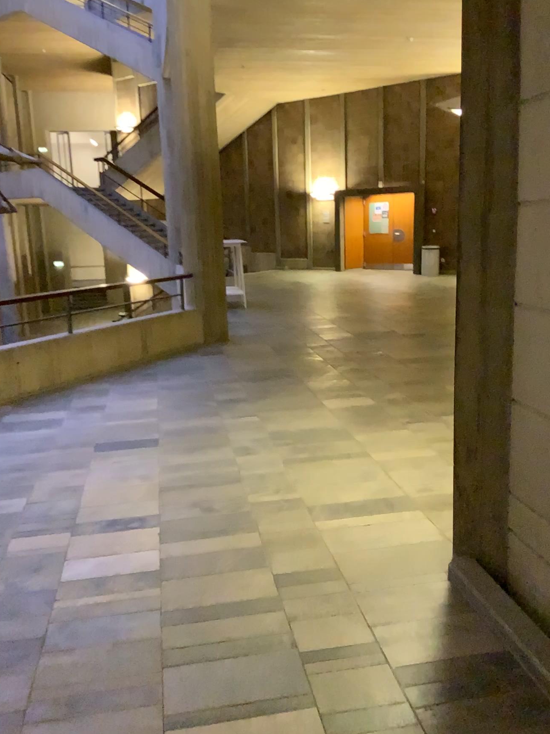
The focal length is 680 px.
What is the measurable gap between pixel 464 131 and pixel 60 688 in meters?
2.57

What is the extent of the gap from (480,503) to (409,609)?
0.57 meters

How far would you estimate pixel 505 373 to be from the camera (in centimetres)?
283

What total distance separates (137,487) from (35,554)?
2.79 ft

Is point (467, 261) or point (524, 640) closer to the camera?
point (524, 640)

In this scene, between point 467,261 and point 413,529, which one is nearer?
point 467,261

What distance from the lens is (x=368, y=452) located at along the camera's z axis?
4551 millimetres

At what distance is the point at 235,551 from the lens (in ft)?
10.9

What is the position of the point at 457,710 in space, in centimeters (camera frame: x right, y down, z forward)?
(60, 111, 223)

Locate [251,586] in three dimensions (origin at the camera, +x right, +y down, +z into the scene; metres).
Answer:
(-0.10, 0.96, 3.00)

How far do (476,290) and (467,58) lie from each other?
93cm

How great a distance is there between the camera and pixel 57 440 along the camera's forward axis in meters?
5.04

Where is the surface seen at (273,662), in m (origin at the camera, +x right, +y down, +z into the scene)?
(0.00, 1.07, 2.50)

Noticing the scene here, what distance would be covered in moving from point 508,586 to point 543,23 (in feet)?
7.30

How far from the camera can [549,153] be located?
2379 millimetres

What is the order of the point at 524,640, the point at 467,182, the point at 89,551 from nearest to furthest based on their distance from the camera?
1. the point at 524,640
2. the point at 467,182
3. the point at 89,551

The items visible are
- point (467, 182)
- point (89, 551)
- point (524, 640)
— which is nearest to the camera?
point (524, 640)

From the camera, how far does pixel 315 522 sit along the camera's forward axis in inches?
141

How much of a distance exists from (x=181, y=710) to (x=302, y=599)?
2.48 feet

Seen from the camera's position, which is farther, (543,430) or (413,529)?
(413,529)

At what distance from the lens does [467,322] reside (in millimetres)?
2899

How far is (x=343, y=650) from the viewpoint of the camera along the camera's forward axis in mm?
2549

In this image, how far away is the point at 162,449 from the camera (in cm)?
477
